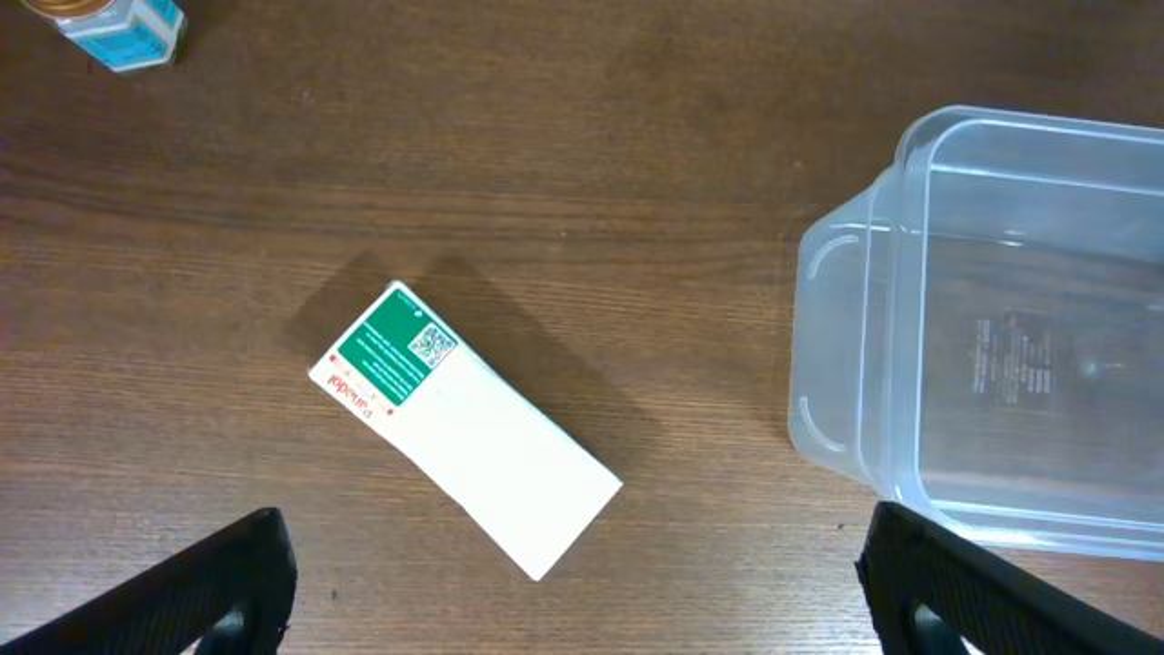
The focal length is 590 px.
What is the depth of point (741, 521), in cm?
26.4
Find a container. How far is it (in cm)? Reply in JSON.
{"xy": [979, 335], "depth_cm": 27.9}
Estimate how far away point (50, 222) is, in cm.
25.0
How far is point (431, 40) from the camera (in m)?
0.272
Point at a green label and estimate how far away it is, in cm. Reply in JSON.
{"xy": [397, 344], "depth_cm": 22.9}
